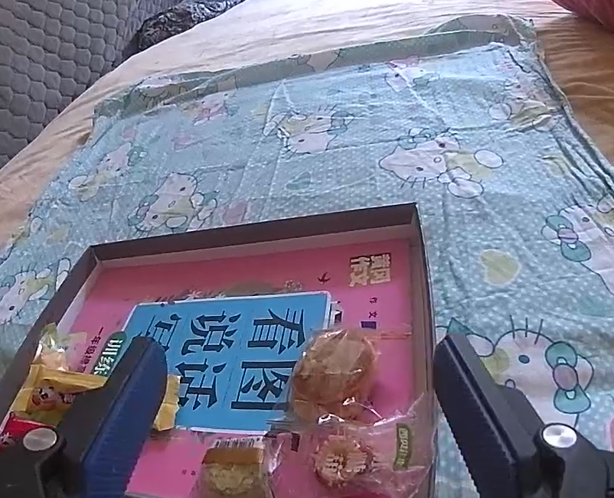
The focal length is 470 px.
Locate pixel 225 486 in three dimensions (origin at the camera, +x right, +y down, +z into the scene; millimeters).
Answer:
(-40, 120, 212)

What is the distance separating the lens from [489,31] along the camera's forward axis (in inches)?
24.28

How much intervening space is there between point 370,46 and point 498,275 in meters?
0.47

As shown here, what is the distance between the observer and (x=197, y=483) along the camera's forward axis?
0.22m

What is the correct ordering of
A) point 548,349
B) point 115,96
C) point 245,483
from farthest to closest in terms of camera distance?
point 115,96 > point 548,349 > point 245,483

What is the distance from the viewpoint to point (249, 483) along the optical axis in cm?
21.1

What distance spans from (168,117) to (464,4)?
0.58 metres

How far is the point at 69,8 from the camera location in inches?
38.46

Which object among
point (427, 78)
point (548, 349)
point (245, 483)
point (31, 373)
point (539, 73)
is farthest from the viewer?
point (427, 78)

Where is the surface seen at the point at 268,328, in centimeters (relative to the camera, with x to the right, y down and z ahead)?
(-2.7, 5.6, 32.4)

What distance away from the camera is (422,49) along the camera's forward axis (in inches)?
24.92

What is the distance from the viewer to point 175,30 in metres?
1.16

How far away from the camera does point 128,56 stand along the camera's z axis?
1191mm

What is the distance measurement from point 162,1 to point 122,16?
0.996 ft

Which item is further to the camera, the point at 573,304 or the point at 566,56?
the point at 566,56

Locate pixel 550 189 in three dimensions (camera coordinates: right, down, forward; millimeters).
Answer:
(209, -49, 364)

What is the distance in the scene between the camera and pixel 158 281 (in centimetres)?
39.7

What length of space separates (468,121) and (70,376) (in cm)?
44.8

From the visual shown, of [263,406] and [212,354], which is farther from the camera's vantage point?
[212,354]

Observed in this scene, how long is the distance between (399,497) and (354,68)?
590mm

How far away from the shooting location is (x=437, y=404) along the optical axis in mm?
212

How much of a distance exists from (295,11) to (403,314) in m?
0.93

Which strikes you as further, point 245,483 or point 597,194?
point 597,194
